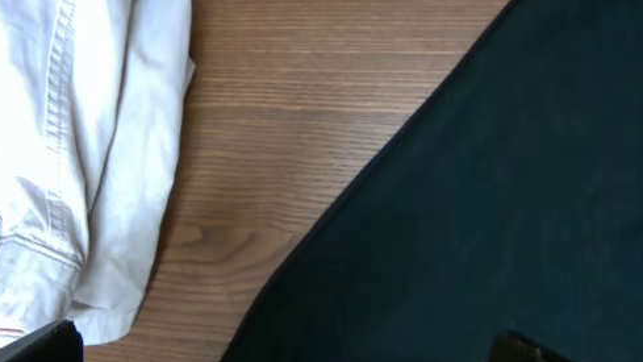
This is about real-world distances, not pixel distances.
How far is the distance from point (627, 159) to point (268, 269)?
0.254 meters

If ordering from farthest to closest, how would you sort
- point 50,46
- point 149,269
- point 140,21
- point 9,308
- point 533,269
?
1. point 533,269
2. point 149,269
3. point 140,21
4. point 50,46
5. point 9,308

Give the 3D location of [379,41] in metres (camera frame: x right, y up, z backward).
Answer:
(0.040, 0.099, -0.311)

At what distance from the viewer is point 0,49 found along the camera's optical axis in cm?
20.4

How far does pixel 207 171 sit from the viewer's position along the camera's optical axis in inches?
12.19

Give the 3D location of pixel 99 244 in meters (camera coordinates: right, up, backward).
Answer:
(-0.131, -0.037, -0.240)

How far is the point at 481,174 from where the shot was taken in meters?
0.302

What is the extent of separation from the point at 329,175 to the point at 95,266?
16.3cm

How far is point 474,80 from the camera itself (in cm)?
30.6

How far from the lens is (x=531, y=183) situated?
30.1 cm

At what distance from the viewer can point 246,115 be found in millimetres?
311

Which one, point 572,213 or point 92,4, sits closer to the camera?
point 92,4

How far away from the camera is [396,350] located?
0.296 meters

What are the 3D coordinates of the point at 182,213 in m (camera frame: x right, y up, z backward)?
(-0.103, -0.024, -0.308)

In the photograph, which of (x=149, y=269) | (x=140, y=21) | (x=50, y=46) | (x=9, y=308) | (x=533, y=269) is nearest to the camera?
(x=9, y=308)

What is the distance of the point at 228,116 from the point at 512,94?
7.85 inches

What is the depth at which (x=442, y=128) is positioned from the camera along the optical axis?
0.998ft

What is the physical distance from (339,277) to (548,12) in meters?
0.232

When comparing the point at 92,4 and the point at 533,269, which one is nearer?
the point at 92,4

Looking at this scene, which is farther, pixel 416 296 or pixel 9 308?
pixel 416 296

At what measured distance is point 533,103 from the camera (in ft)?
0.997

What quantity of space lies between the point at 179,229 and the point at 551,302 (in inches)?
10.37

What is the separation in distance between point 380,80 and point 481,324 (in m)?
0.182
